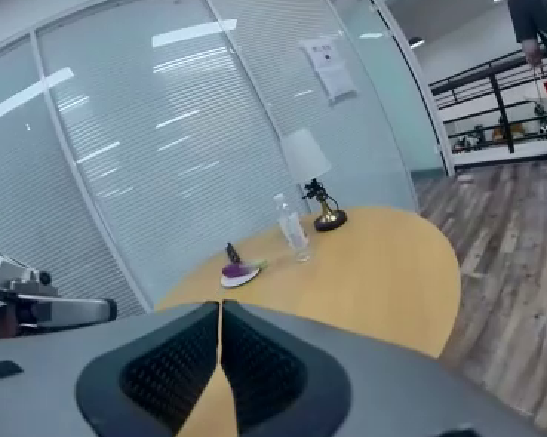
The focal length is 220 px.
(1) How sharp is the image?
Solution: The image is somewhat soft and lacks fine detail.
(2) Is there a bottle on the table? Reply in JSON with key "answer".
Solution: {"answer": "yes"}
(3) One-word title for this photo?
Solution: Tabletop
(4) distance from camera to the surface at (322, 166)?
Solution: 793 mm
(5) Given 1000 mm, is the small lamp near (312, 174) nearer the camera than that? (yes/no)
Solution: Yes
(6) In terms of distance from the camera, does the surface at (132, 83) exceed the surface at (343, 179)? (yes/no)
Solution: No
